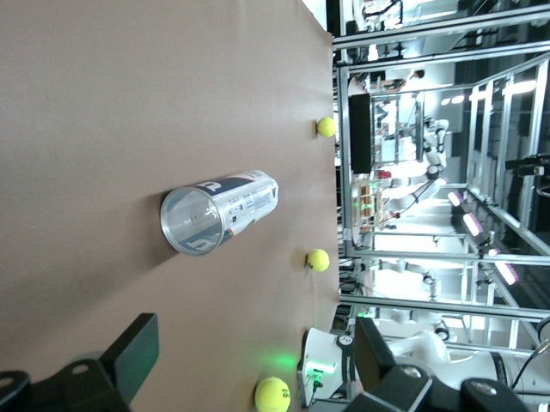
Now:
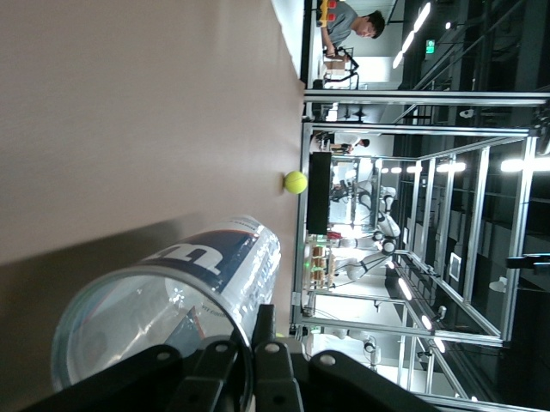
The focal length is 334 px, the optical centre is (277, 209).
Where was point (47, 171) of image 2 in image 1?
[172, 134]
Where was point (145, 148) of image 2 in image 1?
[208, 118]
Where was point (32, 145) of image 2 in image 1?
[166, 124]
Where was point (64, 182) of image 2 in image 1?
[178, 139]
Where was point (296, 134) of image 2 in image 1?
[327, 82]
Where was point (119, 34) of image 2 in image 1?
[188, 61]
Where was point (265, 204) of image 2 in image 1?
[298, 147]
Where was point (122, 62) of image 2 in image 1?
[191, 75]
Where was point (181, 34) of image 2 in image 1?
[218, 44]
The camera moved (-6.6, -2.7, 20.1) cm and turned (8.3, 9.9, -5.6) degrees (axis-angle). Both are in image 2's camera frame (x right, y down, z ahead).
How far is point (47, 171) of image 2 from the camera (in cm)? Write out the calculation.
Match in image 1: (172, 134)
Lens distortion: small
Corrected for the turn = (172, 134) rotated by (-8.3, -9.9, 5.6) degrees = (114, 167)
Shift in x = 114 - 47 = 67 px
Pixels from centre = 114 - 277 = -163 px
Depth = (focal length * move right - pixels from centre * move ahead) / shift = (334 * (-6.6) - (-163) * 20.1) / 67 = (-2204.4 - (-3276.3)) / 67 = 1071.9 / 67 = 16.0 cm
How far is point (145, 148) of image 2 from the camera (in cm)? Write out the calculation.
Match in image 1: (208, 118)
Lens distortion: small
Corrected for the turn = (208, 118) rotated by (-8.3, -9.9, 5.6) degrees = (155, 156)
Shift in x = 155 - 145 = 10 px
Pixels from centre = 155 - 277 = -122 px
Depth = (focal length * move right - pixels from centre * move ahead) / shift = (334 * (-6.6) - (-122) * 20.1) / 10 = (-2204.4 - (-2452.2)) / 10 = 247.8 / 10 = 24.8 cm
